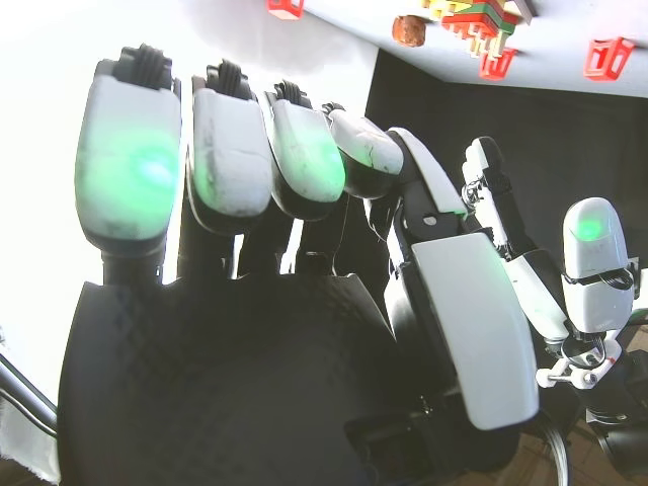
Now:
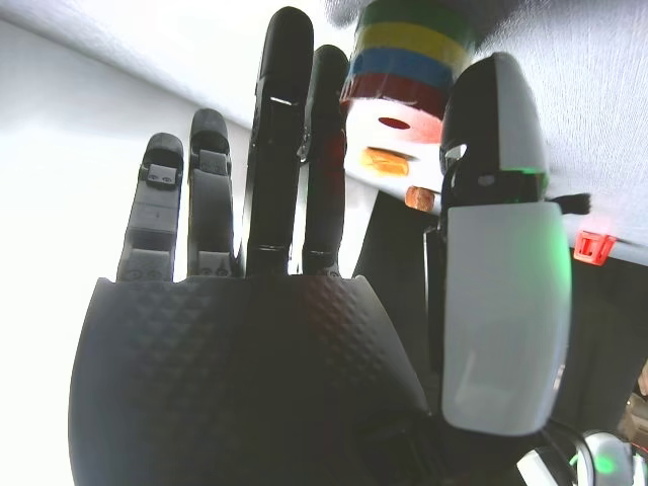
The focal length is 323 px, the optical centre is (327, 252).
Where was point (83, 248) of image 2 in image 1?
[78, 100]
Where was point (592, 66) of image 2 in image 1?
out of view
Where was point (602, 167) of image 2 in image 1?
out of view
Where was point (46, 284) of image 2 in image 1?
[52, 133]
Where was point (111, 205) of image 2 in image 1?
[94, 55]
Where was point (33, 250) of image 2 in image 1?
[34, 100]
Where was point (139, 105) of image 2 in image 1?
out of view
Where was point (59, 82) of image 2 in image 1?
out of view
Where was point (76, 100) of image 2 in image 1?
out of view
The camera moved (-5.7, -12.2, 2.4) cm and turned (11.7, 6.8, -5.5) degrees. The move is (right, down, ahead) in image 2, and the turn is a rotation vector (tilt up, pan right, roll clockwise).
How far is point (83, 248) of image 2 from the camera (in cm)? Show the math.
In image 1: (78, 100)
Lens distortion: too large to triangulate
Depth ≈ 31.1 cm
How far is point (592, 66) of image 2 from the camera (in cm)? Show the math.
In image 1: out of view, so can't triangulate
Depth ≈ 10.8 cm
